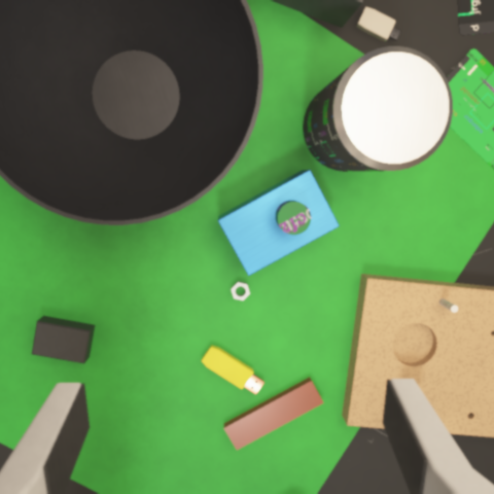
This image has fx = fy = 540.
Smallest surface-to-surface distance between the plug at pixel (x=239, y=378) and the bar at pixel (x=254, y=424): 0.4in
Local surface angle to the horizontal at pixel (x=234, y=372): 0°
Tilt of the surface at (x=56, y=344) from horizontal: 0°
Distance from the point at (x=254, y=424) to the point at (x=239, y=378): 1.6in
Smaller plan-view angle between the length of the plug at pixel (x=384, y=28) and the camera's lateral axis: 25°
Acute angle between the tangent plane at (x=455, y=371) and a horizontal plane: 0°
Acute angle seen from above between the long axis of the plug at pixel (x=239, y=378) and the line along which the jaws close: 35°
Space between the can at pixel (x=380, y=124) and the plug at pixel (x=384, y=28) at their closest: 1.4in
